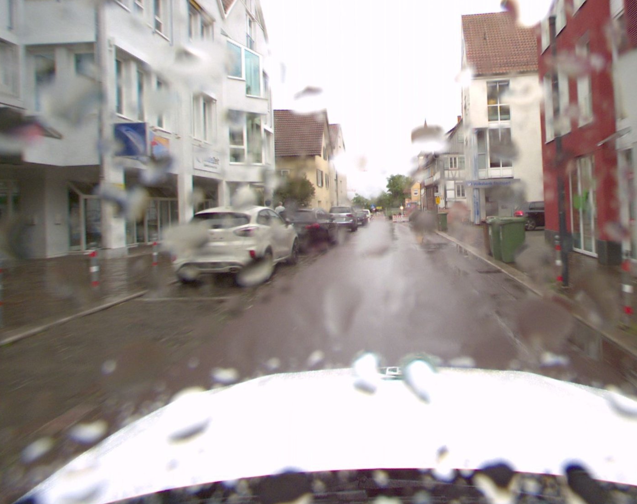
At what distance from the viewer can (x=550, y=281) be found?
24.0 ft

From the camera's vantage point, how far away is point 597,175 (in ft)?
28.4

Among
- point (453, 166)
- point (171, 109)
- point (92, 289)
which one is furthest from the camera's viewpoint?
point (453, 166)

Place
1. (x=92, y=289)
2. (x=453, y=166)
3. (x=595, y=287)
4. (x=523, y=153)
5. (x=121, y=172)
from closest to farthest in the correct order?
(x=595, y=287) < (x=92, y=289) < (x=121, y=172) < (x=523, y=153) < (x=453, y=166)

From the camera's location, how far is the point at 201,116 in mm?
19967

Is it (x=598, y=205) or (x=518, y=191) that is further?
(x=518, y=191)

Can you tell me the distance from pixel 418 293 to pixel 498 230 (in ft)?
15.1

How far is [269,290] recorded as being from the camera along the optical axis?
8.30 metres

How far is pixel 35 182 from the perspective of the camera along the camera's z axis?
15703mm

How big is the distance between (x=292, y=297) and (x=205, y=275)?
6.70 ft

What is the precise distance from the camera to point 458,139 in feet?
130

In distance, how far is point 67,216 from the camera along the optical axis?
16.6 metres

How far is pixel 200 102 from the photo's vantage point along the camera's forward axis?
19804mm

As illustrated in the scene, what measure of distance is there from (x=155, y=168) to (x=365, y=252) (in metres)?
8.42

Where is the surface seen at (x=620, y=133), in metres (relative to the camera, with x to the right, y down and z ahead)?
(5.64, -2.14, 7.28)

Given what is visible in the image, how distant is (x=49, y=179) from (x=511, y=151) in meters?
22.8

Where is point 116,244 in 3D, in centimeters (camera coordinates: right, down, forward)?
(-602, -32, 1483)

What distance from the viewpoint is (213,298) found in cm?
883

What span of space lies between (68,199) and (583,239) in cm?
1639

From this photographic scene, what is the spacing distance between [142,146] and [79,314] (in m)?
8.54

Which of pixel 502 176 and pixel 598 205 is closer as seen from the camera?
pixel 598 205

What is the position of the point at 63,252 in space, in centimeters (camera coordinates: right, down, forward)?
(-835, -10, 1657)

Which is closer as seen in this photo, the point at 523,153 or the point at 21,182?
the point at 21,182
